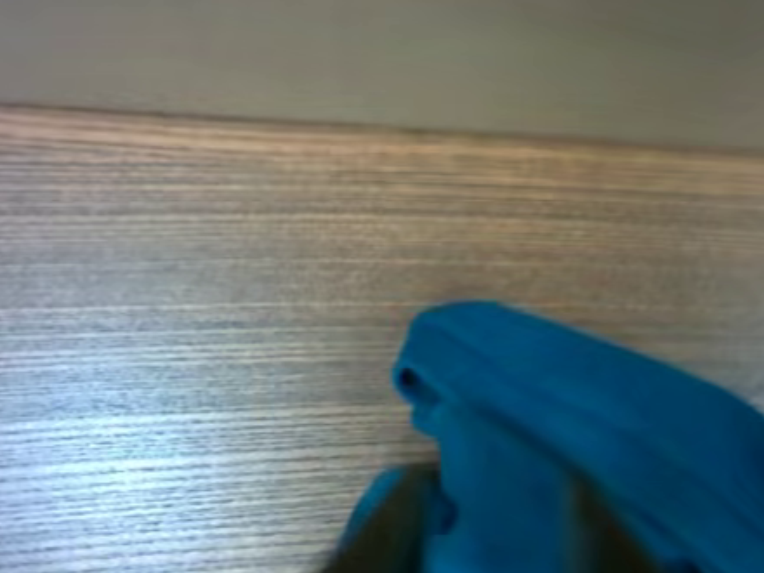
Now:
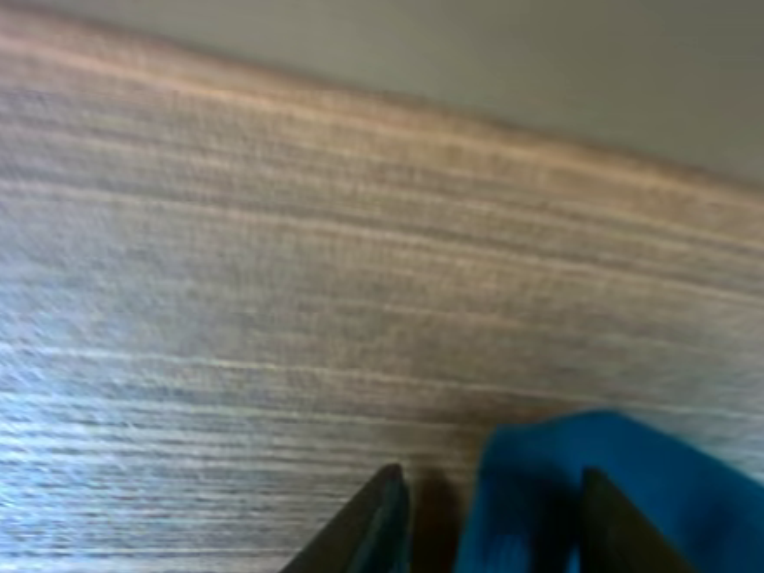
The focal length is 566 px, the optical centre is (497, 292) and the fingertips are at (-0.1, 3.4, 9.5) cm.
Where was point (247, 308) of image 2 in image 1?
[265, 271]
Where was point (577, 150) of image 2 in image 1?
[469, 139]
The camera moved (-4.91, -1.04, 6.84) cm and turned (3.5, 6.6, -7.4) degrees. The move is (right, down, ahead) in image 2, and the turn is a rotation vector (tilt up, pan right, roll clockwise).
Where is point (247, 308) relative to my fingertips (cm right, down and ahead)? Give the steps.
Match in image 1: (265, 271)
Lens distortion: small
Without the rotation = (265, 271) rotated by (-3.5, -6.6, 7.4) degrees = (188, 270)
Shift in x = 188 − 247 = -59 px
Pixels from centre = 188 − 497 = -309 px
Depth = (focal length × move right − pixels from centre × move ahead) / shift = (566 × (-4.91) − (-309) × 6.84) / (-59) = (-2779.06 − (-2113.56)) / (-59) = -665.5 / (-59) = 11.3 cm
Right of the camera = (x − centre x) × depth / focal length = (247 − 497) × 11.3 / 566 = -5.0 cm
Down from the camera = (y − centre y) × depth / focal length = (308 − 292) × 11.3 / 566 = 0.3 cm
From the fingertips = (right, down, depth) − fingertips = (-5.0, 0.3, 11.3) − (-0.1, 3.4, 9.5) = (-4.9, -3.1, 1.8) cm
Would the fingertips close on that exact spot? no
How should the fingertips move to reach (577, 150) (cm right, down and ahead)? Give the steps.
Match in image 1: (469, 139)
Lens distortion: small
Without the rotation = (469, 139) rotated by (-3.5, -6.6, 7.4) degrees = (422, 168)
Shift in x = 422 − 577 = -155 px
Pixels from centre = 422 − 497 = -75 px
Depth = (focal length × move right − pixels from centre × move ahead) / shift = (566 × (-4.91) − (-75) × 6.84) / (-155) = (-2779.06 − (-513)) / (-155) = -2266.06 / (-155) = 14.6 cm
Right of the camera = (x − centre x) × depth / focal length = (577 − 497) × 14.6 / 566 = 2.1 cm
Down from the camera = (y − centre y) × depth / focal length = (150 − 292) × 14.6 / 566 = -3.7 cm
From the fingertips = (right, down, depth) − fingertips = (2.1, -3.7, 14.6) − (-0.1, 3.4, 9.5) = (2.2, -7.1, 5.1) cm
Would the fingertips close on that exact spot? no
